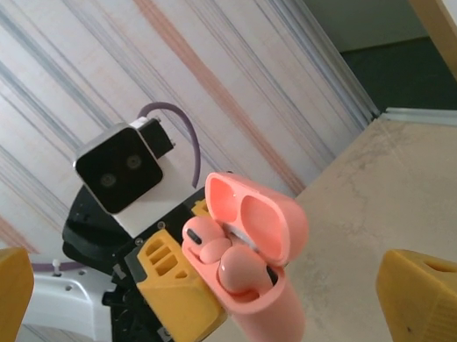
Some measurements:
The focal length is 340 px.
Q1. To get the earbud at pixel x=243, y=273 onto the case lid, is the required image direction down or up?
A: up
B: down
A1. A

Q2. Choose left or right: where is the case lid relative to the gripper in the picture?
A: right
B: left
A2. A

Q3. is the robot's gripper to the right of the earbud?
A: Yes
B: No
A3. B

